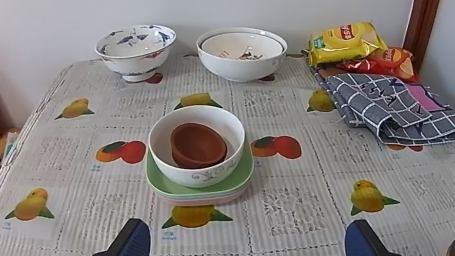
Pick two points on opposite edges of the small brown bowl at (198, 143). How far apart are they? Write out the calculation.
Actual size ≈ 7.2 cm
Edges: (171, 146), (227, 146)
Apparent size = 227 − 171 = 56 px
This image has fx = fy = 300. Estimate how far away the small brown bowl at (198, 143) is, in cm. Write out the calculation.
Depth = focal length × actual size / apparent size = 300 × 7.2 / 56 = 38.6 cm
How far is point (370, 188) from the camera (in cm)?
42.5
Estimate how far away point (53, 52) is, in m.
0.661
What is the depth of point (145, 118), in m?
0.514
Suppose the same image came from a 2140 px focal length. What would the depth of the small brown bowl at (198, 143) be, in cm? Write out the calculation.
Depth = focal length × actual size / apparent size = 2140 × 7.2 / 56 = 275.1 cm
